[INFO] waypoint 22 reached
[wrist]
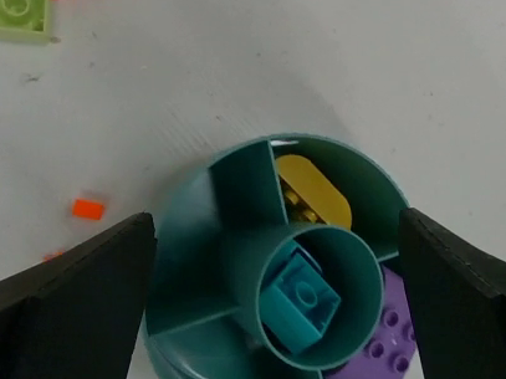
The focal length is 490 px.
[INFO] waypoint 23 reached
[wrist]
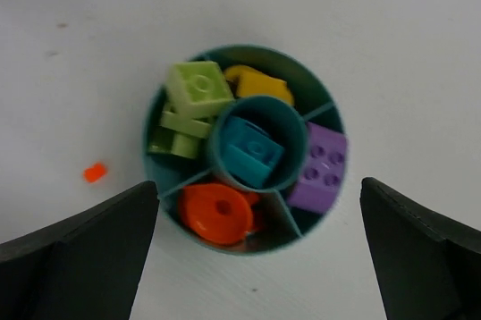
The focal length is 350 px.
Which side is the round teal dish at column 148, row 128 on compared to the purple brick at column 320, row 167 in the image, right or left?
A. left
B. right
A. left
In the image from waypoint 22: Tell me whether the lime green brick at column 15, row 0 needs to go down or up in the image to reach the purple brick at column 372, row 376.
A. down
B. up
A. down
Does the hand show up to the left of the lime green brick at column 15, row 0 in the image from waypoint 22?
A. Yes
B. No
B. No
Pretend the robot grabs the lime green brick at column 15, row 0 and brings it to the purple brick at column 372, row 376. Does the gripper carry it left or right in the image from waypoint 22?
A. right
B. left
A. right
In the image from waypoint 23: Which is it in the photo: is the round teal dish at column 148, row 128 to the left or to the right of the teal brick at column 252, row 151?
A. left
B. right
A. left
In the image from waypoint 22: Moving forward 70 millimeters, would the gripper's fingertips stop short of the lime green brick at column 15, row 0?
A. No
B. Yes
B. Yes
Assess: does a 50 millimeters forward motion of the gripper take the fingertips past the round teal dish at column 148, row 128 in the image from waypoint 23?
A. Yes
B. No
B. No
